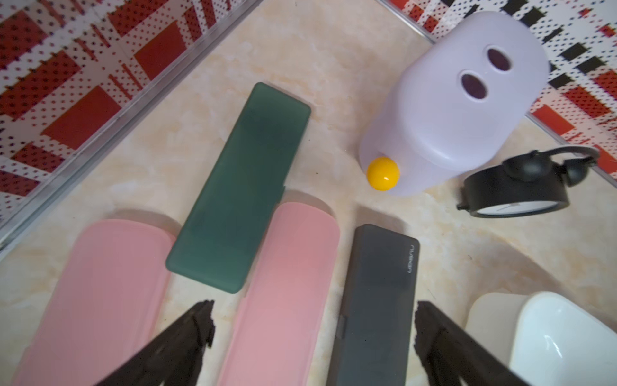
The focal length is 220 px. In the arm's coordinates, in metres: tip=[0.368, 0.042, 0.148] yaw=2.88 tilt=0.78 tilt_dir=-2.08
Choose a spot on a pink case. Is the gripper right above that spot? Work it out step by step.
Pink case: at (268, 358)
Spot straight below the gripper: (280, 281)
Offset right in the image: about -0.009 m
Offset up in the image: about -0.064 m
Image right, in the arm's axes = (cos(yaw), sin(yaw)) = (cos(2.88), sin(2.88)) = (-0.966, 0.259)
Image up, in the arm's axes = (-sin(yaw), cos(yaw)) = (-0.259, -0.966)
Move = offset right * image right + offset up * image up = -0.009 * (-0.966, 0.259) + (-0.064) * (-0.259, -0.966) = (0.025, 0.059) m
Target = tip + move = (0.368, 0.042) + (0.025, 0.059) = (0.393, 0.101) m
Length of the move = sqrt(0.025^2 + 0.059^2) = 0.064 m
Lined up (within 0.02 m)? 0.064 >= 0.02, so no
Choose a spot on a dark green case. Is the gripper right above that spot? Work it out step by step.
Dark green case: at (213, 252)
Spot straight below the gripper: (280, 281)
Offset right in the image: about -0.063 m
Offset up in the image: about 0.027 m
Image right, in the arm's axes = (cos(yaw), sin(yaw)) = (cos(2.88), sin(2.88)) = (-0.966, 0.259)
Image up, in the arm's axes = (-sin(yaw), cos(yaw)) = (-0.259, -0.966)
Move = offset right * image right + offset up * image up = -0.063 * (-0.966, 0.259) + 0.027 * (-0.259, -0.966) = (0.054, -0.042) m
Target = tip + move = (0.368, 0.042) + (0.054, -0.042) = (0.422, 0.000) m
Length of the move = sqrt(0.054^2 + (-0.042)^2) = 0.068 m
Lined up (within 0.02 m)? 0.068 >= 0.02, so no
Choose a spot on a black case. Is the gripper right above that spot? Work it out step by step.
Black case: at (373, 328)
Spot straight below the gripper: (280, 281)
Offset right in the image: about 0.088 m
Offset up in the image: about -0.040 m
Image right, in the arm's axes = (cos(yaw), sin(yaw)) = (cos(2.88), sin(2.88)) = (-0.966, 0.259)
Image up, in the arm's axes = (-sin(yaw), cos(yaw)) = (-0.259, -0.966)
Move = offset right * image right + offset up * image up = 0.088 * (-0.966, 0.259) + (-0.040) * (-0.259, -0.966) = (-0.075, 0.061) m
Target = tip + move = (0.368, 0.042) + (-0.075, 0.061) = (0.293, 0.103) m
Length of the move = sqrt((-0.075)^2 + 0.061^2) = 0.097 m
Lined up (within 0.02 m)? 0.097 >= 0.02, so no
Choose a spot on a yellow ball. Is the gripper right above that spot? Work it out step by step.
Yellow ball: at (382, 172)
Spot straight below the gripper: (280, 281)
Offset right in the image: about 0.083 m
Offset up in the image: about 0.093 m
Image right, in the arm's axes = (cos(yaw), sin(yaw)) = (cos(2.88), sin(2.88)) = (-0.966, 0.259)
Image up, in the arm's axes = (-sin(yaw), cos(yaw)) = (-0.259, -0.966)
Move = offset right * image right + offset up * image up = 0.083 * (-0.966, 0.259) + 0.093 * (-0.259, -0.966) = (-0.104, -0.068) m
Target = tip + move = (0.368, 0.042) + (-0.104, -0.068) = (0.264, -0.026) m
Length of the move = sqrt((-0.104)^2 + (-0.068)^2) = 0.124 m
Lined up (within 0.02 m)? 0.124 >= 0.02, so no
